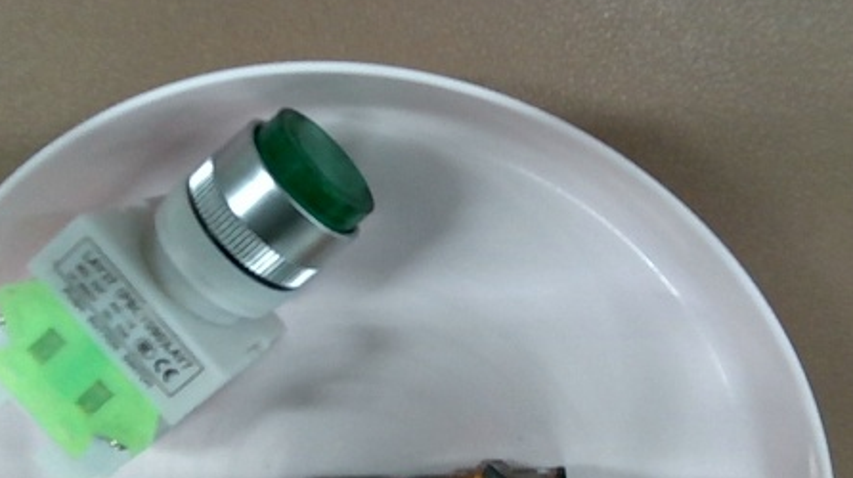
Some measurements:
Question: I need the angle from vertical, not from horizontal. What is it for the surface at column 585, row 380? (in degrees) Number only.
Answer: 86

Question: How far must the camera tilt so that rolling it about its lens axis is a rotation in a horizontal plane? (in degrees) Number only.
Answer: 14

